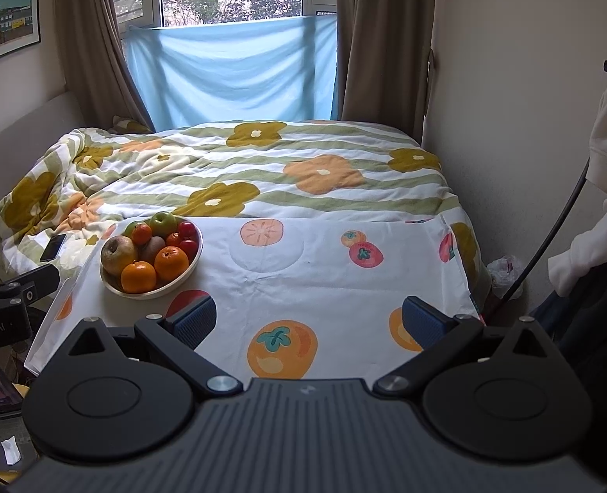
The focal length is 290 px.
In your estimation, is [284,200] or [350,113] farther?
[350,113]

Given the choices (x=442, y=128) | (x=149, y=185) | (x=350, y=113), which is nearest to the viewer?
(x=149, y=185)

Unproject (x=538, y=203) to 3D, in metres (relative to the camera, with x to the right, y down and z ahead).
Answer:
(0.712, -0.119, 0.664)

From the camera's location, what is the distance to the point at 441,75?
1.131m

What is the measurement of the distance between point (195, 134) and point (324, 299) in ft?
3.975

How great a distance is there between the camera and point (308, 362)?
0.352 meters

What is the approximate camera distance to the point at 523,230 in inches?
29.35

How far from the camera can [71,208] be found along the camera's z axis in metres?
0.880

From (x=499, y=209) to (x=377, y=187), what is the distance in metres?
0.470

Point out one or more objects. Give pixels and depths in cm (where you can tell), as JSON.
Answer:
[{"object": "fruit-print cloth", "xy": [325, 271], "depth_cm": 46.5}, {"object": "white bowl", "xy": [176, 283], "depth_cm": 40.3}, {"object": "cable", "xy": [553, 232]}]

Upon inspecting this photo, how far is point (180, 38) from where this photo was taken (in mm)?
1245

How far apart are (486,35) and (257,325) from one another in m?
1.216

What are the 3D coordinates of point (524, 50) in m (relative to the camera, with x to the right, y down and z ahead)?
(0.701, -0.606, 0.553)

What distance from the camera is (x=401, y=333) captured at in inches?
14.95

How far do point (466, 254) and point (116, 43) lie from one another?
1983 mm

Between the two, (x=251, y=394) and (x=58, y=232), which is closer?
(x=251, y=394)

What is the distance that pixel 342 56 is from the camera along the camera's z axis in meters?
1.306

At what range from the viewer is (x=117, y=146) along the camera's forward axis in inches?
46.48
